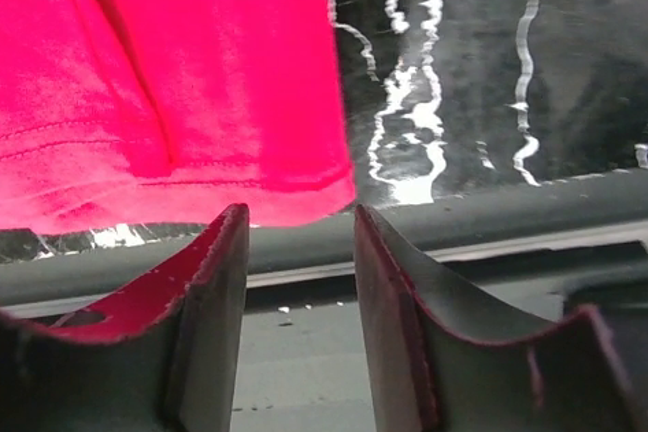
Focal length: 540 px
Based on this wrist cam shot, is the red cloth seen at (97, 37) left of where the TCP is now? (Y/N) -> Y
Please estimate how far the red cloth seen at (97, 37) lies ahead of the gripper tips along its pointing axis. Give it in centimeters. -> 3.5
